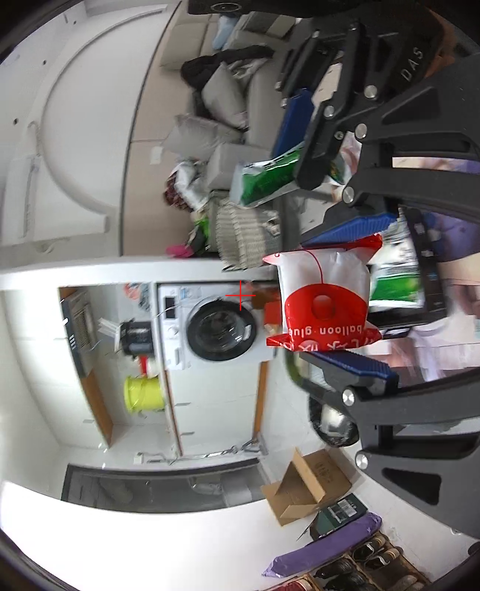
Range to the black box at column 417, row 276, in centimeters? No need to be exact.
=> 19
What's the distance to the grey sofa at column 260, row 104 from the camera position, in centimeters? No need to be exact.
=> 97
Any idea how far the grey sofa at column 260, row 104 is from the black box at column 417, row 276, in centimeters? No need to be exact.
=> 135
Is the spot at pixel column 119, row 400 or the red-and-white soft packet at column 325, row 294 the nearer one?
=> red-and-white soft packet at column 325, row 294
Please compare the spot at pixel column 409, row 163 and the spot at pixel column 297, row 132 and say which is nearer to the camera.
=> spot at pixel column 297, row 132
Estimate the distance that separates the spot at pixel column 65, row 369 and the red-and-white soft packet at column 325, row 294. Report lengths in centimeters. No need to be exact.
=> 210
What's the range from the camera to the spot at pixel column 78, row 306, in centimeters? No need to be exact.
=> 149
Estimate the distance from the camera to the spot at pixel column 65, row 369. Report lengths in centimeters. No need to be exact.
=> 138
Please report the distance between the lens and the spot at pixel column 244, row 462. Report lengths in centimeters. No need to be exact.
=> 184
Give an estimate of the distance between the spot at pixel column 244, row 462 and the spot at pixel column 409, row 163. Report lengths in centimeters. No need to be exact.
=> 247
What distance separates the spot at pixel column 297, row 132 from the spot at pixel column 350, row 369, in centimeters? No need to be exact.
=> 15
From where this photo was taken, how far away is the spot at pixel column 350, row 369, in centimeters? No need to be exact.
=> 8
